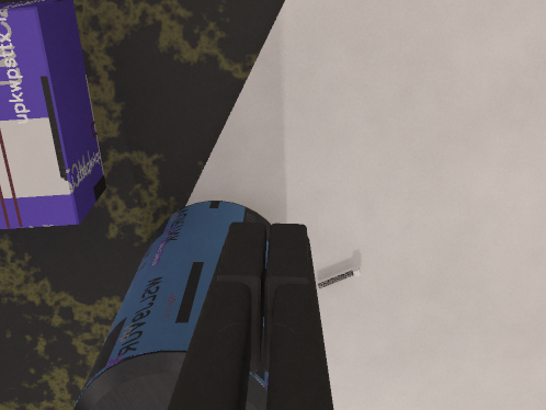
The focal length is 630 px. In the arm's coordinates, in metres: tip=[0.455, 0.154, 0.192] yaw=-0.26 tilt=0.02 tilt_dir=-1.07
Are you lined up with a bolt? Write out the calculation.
Bolt: pixel (340, 277)
Spot straight below the gripper: (277, 94)
Offset right in the picture ≈ 0.031 m
Offset up in the picture ≈ -0.087 m
Picture right, in the arm's axes = (cos(yaw), sin(yaw)) = (cos(-0.26), sin(-0.26)) = (0.966, -0.257)
Picture up, in the arm's axes = (-sin(yaw), cos(yaw)) = (0.257, 0.966)
Move = offset right · picture right + offset up · picture up = 0.031 · (0.966, -0.257) + (-0.087) · (0.257, 0.966) = (0.008, -0.092) m
Target = tip + move = (0.455, 0.154) + (0.008, -0.092) = (0.463, 0.062) m
Length of the move = √(0.008² + (-0.092)²) = 0.092 m
Lined up (within 0.02 m)? 0.092 ≥ 0.02, so no
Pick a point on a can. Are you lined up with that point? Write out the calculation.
Can: pixel (160, 344)
Spot straight below the gripper: (277, 94)
Offset right in the picture ≈ -0.032 m
Offset up in the picture ≈ -0.049 m
Picture right, in the arm's axes = (cos(yaw), sin(yaw)) = (cos(-0.26), sin(-0.26)) = (0.966, -0.257)
Picture up, in the arm's axes = (-sin(yaw), cos(yaw)) = (0.257, 0.966)
Move = offset right · picture right + offset up · picture up = -0.032 · (0.966, -0.257) + (-0.049) · (0.257, 0.966) = (-0.044, -0.039) m
Target = tip + move = (0.455, 0.154) + (-0.044, -0.039) = (0.411, 0.115) m
Length of the move = √((-0.044)² + (-0.039)²) = 0.059 m
Lined up (within 0.02 m)? 0.059 ≥ 0.02, so no
